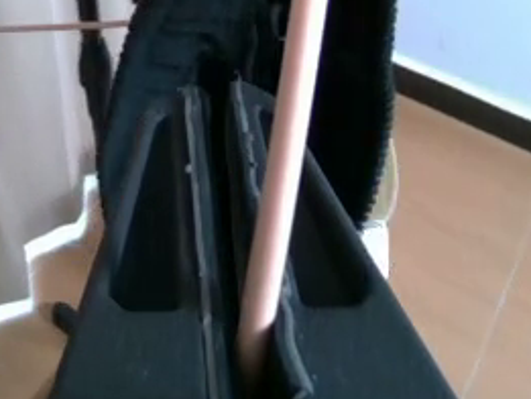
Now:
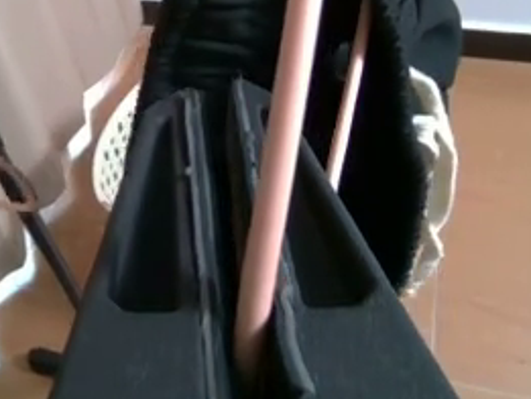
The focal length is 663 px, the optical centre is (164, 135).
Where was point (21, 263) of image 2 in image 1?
[75, 219]
